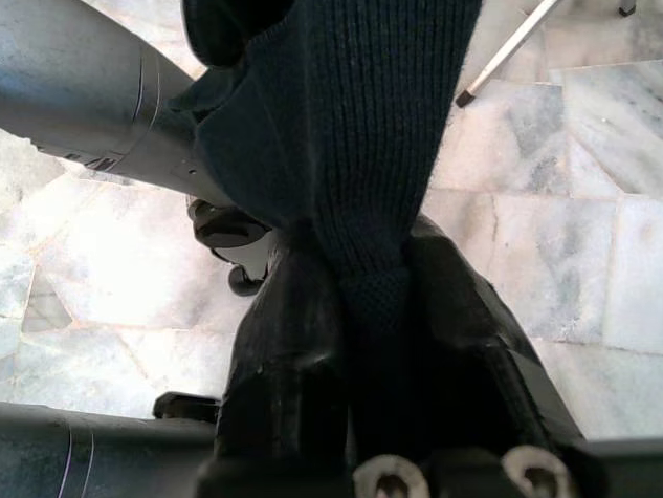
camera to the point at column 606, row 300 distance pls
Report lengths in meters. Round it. 0.75 m
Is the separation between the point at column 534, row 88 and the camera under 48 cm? Nope
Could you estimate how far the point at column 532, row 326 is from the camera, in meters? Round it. 0.74 m
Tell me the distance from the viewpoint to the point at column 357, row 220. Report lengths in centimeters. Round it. 7 cm
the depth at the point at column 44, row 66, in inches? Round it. 8 in
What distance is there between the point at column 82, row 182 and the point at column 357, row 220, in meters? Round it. 0.96 m
